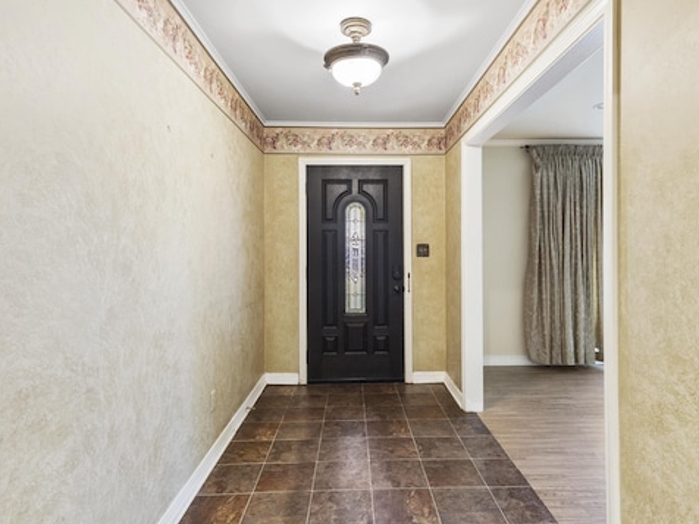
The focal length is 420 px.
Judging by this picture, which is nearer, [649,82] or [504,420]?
[649,82]

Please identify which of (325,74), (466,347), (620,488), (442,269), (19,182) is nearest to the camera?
(19,182)

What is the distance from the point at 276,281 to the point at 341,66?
230 cm

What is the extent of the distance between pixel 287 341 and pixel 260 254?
88cm

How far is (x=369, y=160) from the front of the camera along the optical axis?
157 inches

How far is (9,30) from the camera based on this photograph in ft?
3.51

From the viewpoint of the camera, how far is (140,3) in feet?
5.52

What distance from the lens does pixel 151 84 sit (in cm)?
181

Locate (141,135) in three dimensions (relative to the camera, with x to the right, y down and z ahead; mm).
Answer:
(-832, -510, 1733)

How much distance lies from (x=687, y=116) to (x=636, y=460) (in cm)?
100

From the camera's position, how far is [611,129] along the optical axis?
1337mm

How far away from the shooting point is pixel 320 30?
2224mm

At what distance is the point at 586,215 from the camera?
4465 millimetres

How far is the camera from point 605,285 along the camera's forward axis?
1431 mm

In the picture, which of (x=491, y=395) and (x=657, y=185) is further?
(x=491, y=395)

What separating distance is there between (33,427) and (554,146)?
191 inches

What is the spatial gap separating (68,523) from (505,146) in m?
4.71

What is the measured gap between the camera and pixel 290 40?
2.35 metres

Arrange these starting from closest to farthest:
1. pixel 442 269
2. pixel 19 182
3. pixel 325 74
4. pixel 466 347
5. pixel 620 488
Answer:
pixel 19 182
pixel 620 488
pixel 325 74
pixel 466 347
pixel 442 269

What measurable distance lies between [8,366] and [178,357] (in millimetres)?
1047

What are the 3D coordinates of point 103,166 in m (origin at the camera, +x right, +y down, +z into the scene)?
(-0.83, -0.33, 1.48)

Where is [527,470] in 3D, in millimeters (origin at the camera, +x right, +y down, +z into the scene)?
(1059, 1232, 2476)

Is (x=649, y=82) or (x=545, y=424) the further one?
(x=545, y=424)
